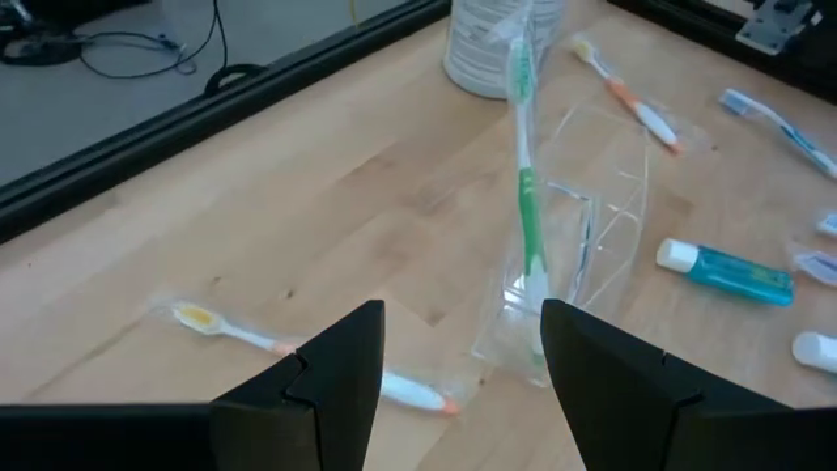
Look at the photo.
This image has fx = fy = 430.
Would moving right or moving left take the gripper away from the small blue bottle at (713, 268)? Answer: left
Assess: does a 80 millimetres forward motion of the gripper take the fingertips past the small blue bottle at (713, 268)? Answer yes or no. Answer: No
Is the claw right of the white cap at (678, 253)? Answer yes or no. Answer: No
